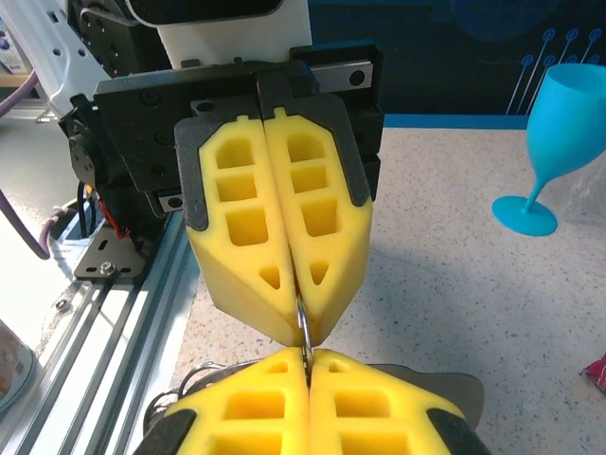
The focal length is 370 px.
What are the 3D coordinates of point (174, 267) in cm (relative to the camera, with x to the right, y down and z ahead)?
(-13.9, 3.9, 39.5)

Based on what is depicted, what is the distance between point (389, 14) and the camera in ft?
1.87

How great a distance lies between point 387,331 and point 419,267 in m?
0.09

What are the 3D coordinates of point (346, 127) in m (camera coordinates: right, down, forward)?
(0.013, -0.031, 0.112)

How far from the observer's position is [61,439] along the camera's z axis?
264mm

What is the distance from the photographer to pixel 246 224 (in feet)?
0.33

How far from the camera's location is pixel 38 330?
1.074 feet

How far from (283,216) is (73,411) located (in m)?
0.28

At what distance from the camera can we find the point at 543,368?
306 millimetres

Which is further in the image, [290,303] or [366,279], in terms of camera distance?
[366,279]

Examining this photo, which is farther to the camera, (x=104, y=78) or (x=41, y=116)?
(x=41, y=116)

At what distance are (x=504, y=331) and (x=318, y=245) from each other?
1.014 ft

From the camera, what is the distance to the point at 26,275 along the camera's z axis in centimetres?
37.7

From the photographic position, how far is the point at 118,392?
29.1 centimetres

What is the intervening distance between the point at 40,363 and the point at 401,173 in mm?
456

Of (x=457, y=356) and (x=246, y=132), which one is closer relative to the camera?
(x=246, y=132)

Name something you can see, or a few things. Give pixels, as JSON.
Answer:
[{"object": "keyring", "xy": [303, 327]}]

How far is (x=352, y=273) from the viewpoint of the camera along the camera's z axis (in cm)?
9.9
